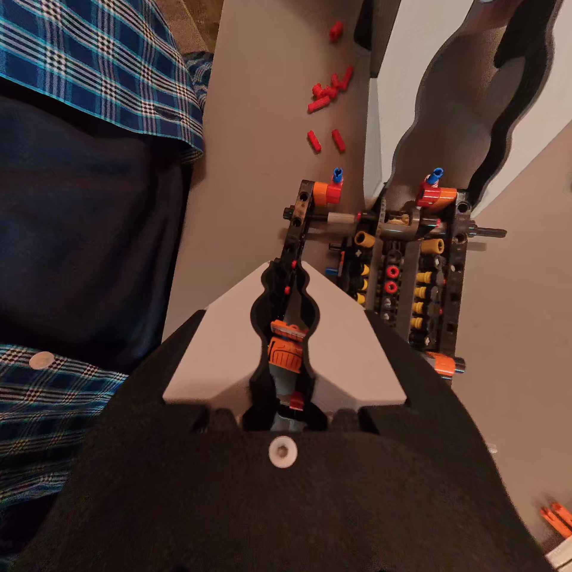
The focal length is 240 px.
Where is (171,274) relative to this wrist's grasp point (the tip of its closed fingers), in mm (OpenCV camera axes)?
(-94, 6, 42)

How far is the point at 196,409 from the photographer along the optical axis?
0.061 metres

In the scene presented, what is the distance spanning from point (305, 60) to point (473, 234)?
173 mm

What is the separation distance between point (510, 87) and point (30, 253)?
0.252 metres

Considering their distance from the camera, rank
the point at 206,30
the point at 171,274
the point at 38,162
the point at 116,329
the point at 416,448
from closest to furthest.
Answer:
the point at 416,448, the point at 38,162, the point at 116,329, the point at 171,274, the point at 206,30

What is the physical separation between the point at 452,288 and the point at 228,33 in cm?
25.6

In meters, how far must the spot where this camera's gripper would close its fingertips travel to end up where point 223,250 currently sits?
0.060

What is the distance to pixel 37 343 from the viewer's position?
140 mm

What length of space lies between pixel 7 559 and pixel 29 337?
13.8 cm

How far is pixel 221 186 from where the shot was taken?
0.189 m

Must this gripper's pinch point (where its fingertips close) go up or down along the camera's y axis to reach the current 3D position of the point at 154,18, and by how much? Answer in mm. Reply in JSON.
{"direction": "up", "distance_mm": 145}

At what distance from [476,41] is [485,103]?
0.164ft

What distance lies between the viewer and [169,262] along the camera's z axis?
7.39 inches

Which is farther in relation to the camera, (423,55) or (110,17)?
(110,17)

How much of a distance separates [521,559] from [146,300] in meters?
0.207

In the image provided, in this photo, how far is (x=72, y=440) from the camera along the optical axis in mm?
177

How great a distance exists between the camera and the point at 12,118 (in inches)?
4.36

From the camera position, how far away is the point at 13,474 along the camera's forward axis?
0.490 feet

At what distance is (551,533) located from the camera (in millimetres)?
129

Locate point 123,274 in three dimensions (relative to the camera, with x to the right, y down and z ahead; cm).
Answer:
(-11.1, -0.8, 16.4)

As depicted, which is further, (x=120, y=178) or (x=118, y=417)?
(x=120, y=178)

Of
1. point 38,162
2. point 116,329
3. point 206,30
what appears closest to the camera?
point 38,162

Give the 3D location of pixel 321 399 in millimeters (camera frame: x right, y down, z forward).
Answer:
(11, 34, 72)

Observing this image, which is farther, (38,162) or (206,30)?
(206,30)

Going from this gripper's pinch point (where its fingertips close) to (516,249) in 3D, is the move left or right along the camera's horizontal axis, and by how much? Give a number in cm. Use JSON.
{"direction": "right", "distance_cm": 13.6}

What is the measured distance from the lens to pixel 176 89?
0.159m

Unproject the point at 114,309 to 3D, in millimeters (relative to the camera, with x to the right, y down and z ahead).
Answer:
(-119, 17, 166)
